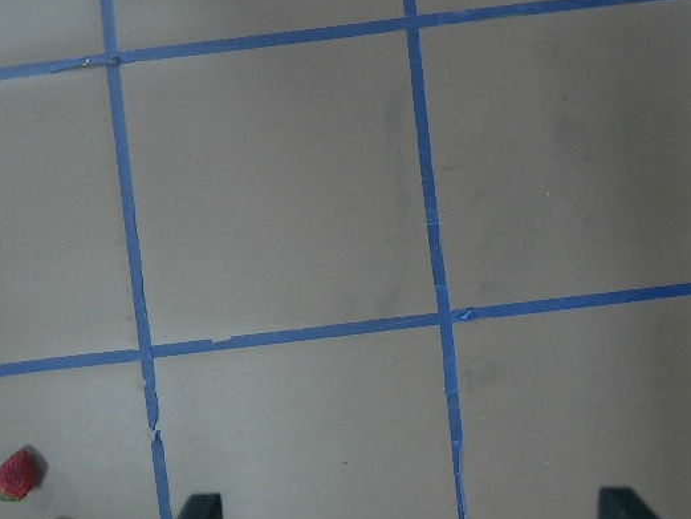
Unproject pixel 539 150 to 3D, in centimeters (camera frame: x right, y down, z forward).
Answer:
(15.5, -8.7, 49.5)

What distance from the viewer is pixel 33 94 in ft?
1.651

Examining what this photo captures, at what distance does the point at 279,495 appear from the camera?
497mm

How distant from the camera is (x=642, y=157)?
1.616 feet

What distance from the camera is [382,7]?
498 millimetres

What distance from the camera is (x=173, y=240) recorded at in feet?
1.640

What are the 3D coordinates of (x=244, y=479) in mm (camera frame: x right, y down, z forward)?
(-82, 179, 497)

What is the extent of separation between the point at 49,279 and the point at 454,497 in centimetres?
37.2

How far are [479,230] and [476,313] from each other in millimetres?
68

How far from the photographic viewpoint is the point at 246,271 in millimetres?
499

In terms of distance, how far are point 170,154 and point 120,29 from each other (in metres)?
0.107

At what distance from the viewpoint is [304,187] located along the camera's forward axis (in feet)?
1.635

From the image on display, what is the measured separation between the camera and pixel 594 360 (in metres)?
0.493

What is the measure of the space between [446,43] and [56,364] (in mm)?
406

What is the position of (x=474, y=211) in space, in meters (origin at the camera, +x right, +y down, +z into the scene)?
(0.104, -0.038, 0.496)

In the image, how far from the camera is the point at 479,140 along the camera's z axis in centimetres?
49.6

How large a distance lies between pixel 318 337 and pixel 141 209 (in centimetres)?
17.6

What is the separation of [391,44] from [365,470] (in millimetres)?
344
